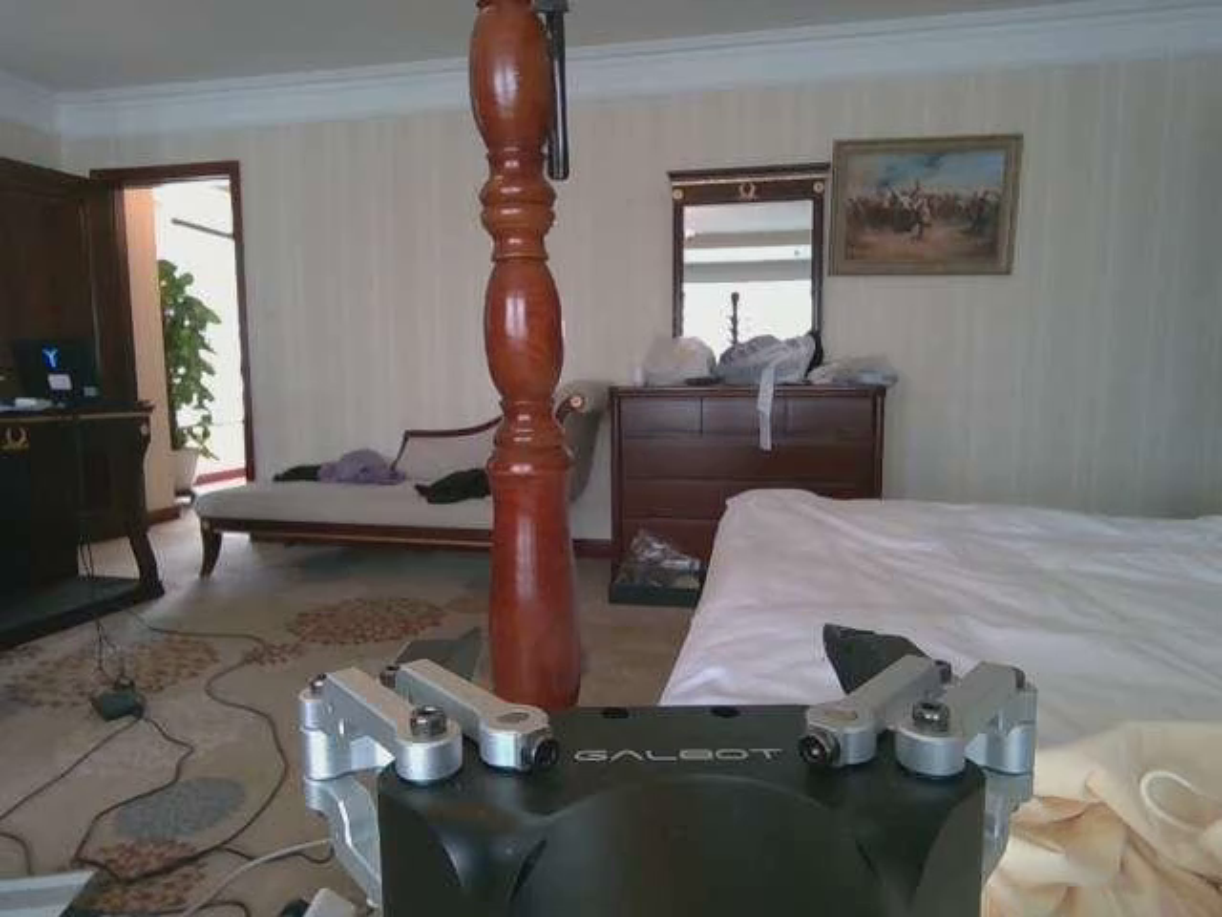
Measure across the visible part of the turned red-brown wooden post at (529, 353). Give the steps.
Physical size ≈ 7.2 cm
Edge pixels: (487, 355), (561, 352)
Size in the image = √((561 - 487)² + (355 - 352)²) = 74 px
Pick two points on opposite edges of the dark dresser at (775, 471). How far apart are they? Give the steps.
Physical size ≈ 114.0 cm
Edge pixels: (613, 475), (881, 470)
Size in the image = √((881 - 613)² + (475 - 470)²) = 268 px
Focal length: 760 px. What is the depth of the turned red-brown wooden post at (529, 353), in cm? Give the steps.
Depth = focal length × physical size / size in the image = 760 × 7.2 / 74 = 73.9 cm
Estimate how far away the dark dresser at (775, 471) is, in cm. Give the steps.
Depth = focal length × physical size / size in the image = 760 × 114.0 / 268 = 323.3 cm
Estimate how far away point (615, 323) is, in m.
3.785
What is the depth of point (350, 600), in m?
3.104
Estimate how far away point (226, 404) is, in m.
5.454
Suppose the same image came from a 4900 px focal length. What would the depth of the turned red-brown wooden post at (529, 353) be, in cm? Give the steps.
Depth = focal length × physical size / size in the image = 4900 × 7.2 / 74 = 476.8 cm
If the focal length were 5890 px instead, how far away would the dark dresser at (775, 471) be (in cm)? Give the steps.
Depth = focal length × physical size / size in the image = 5890 × 114.0 / 268 = 2505.4 cm
